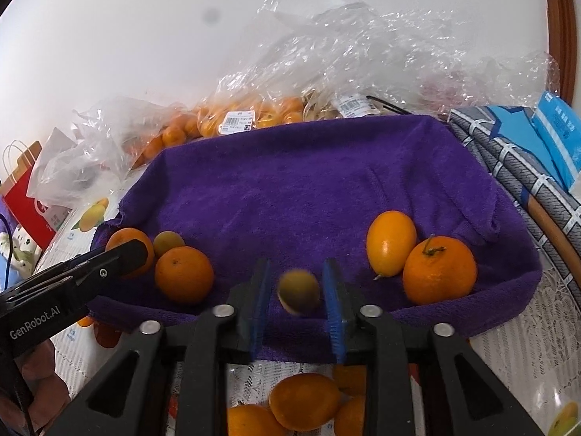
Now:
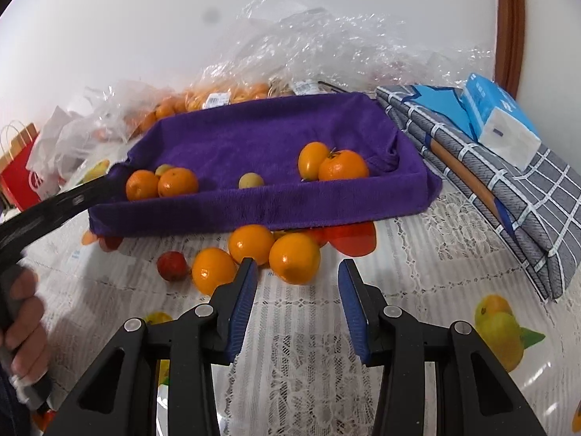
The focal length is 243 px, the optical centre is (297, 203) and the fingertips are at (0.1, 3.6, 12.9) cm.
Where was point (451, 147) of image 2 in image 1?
[557, 215]
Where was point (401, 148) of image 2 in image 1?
[506, 219]
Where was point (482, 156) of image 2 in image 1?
out of view
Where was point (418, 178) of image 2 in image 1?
[534, 279]
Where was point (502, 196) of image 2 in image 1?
out of view
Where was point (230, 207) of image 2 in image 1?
[273, 341]
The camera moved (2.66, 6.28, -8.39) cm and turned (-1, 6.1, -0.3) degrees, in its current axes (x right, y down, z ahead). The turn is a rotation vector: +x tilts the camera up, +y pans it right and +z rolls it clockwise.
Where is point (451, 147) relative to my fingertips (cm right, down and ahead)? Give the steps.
Same point in image 1: (557, 215)
Lens distortion: too large to triangulate
Estimated depth ≈ 20.2 cm
Right of the camera ≈ 15.3 cm
Down from the camera ≈ -5.5 cm
Offset = (right, down, depth) - fingertips = (15.3, -5.5, 20.2) - (0.1, 3.6, 12.9) = (15.2, -9.1, 7.3) cm
If I closed now, would that point be between the fingertips? no
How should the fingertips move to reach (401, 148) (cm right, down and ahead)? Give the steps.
Same point in image 1: (506, 219)
Lens distortion: too large to triangulate
Estimated depth ≈ 22.0 cm
Right of the camera ≈ 10.3 cm
Down from the camera ≈ -5.5 cm
Offset = (right, down, depth) - fingertips = (10.3, -5.5, 22.0) - (0.1, 3.6, 12.9) = (10.2, -9.1, 9.1) cm
If I closed now, would that point be between the fingertips? no
